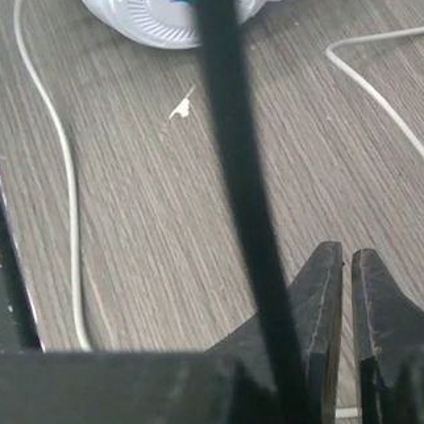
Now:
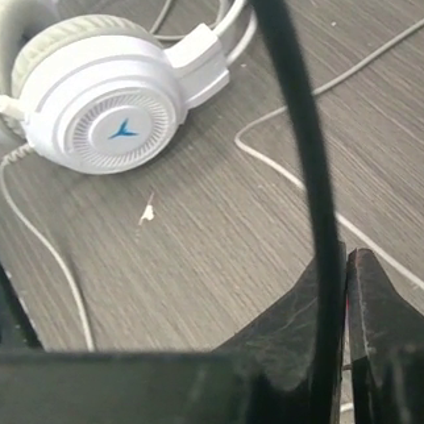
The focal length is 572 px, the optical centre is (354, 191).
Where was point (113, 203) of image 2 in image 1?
[142, 84]
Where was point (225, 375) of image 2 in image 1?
on the gripper
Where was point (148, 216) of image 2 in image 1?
[181, 112]
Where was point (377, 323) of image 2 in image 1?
on the gripper
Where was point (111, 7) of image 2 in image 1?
out of view
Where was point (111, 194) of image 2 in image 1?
[141, 72]
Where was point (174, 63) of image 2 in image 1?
out of view
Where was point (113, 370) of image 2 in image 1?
on the gripper
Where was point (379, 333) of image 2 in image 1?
on the gripper
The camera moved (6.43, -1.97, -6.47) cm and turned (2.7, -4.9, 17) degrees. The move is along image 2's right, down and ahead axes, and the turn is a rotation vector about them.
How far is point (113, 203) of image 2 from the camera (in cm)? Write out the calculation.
In image 1: (142, 84)
Lens distortion: small
With the camera's turn undone = (142, 84) rotated by (-2.7, 4.9, -17) degrees = (179, 171)
Parallax in x = 179 - 113 = 66 px
Pixels from centre = 179 - 354 = -175 px
Depth = (focal length * move right - pixels from centre * move ahead) / parallax = (572 * 6.43 - (-175) * (-6.47)) / 66 = (3677.96 - 1132.25) / 66 = 2545.71 / 66 = 38.6 cm
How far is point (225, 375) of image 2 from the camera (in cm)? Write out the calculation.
In image 1: it moves with the camera, so can't triangulate
Estimated depth: about 3.8 cm
